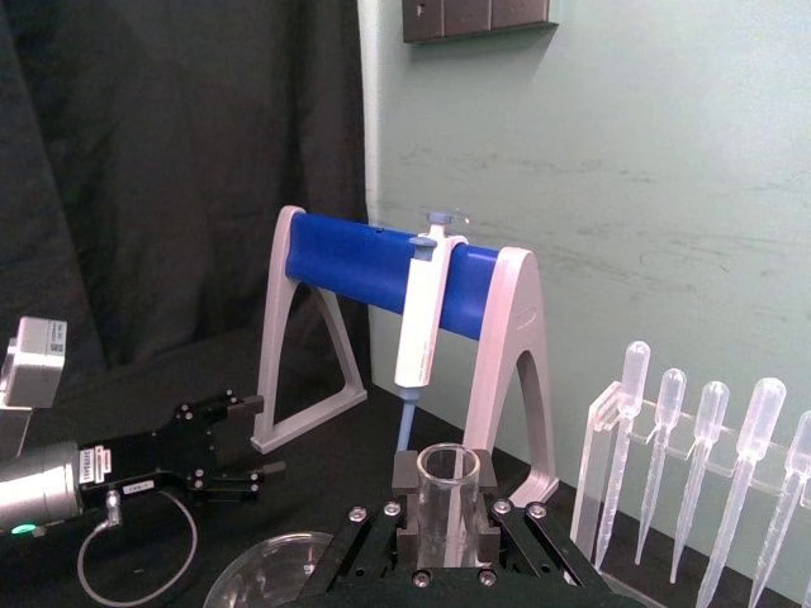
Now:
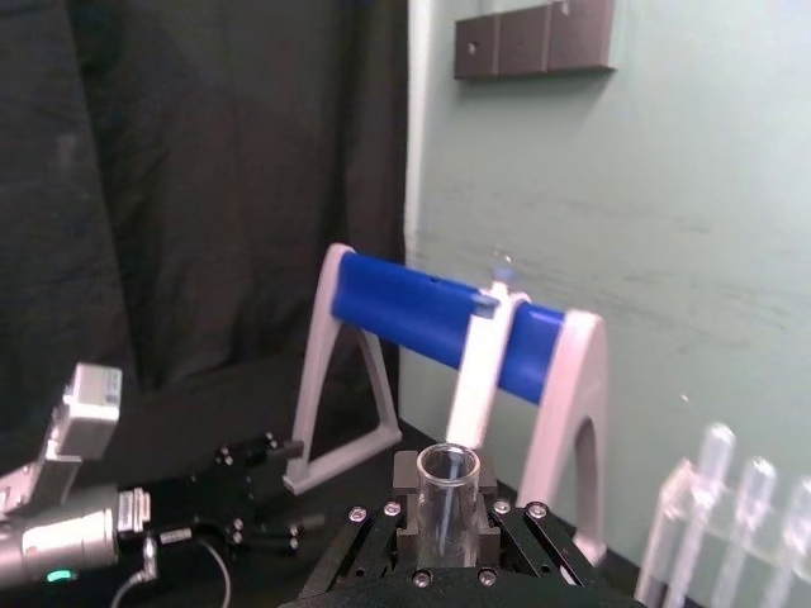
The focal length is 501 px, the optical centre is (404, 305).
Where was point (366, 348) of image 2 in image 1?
[325, 310]
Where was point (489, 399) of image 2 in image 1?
[432, 339]
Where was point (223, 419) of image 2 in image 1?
[191, 391]
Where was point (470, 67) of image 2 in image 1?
[418, 30]
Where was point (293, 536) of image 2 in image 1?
[253, 481]
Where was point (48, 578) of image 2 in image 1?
[13, 531]
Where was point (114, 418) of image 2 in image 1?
[60, 366]
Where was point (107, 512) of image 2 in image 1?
[67, 466]
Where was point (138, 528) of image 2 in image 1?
[100, 481]
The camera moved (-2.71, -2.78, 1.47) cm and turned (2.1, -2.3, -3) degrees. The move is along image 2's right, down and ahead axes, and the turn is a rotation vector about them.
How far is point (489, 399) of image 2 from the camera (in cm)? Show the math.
Match in image 1: (432, 339)
Lens distortion: small
Corrected for the turn = (432, 339) rotated by (-2.1, 2.3, 3) degrees = (450, 360)
Disparity in x = 450 − 489 = -39 px
Pixels from centre = 450 − 404 = 46 px
Depth = (focal length × move right − pixels from centre × move ahead) ÷ disparity = (501 × (-2.71) − 46 × 1.47) ÷ (-39) = (-1357.71 − 67.62) ÷ (-39) = -1425.33 ÷ (-39) = 36.5 cm
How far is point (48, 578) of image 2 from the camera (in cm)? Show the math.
Match in image 1: (13, 531)
Lens distortion: small
Corrected for the turn = (13, 531) rotated by (-2.1, 2.3, 3) degrees = (27, 526)
Disparity in y = 526 − 578 = -52 px
Pixels from centre = 526 − 305 = 221 px
Depth = (focal length × move down − pixels from centre × move ahead) ÷ disparity = (501 × (-2.78) − 221 × 1.47) ÷ (-52) = (-1392.78 − 324.87) ÷ (-52) = -1717.65 ÷ (-52) = 33.0 cm
